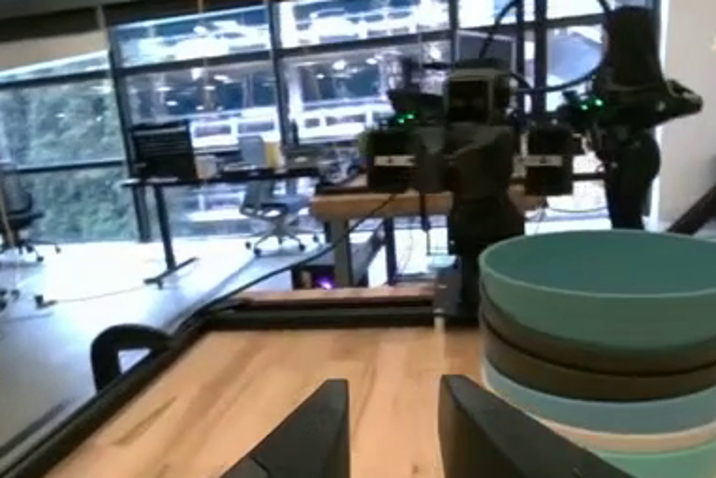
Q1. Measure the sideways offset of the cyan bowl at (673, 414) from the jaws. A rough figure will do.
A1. Right 160 millimeters

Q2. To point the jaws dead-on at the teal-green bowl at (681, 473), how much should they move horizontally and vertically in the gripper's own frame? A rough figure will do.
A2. Right 170 millimeters; down 138 millimeters

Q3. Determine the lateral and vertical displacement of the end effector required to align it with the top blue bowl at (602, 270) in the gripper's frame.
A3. Right 170 millimeters; down 68 millimeters

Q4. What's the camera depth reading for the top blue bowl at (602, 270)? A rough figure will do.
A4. 413 millimeters

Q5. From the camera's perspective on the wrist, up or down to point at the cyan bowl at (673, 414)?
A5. Down

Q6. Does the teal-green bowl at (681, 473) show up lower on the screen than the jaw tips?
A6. Yes

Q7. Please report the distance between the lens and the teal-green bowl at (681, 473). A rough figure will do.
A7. 315 millimeters

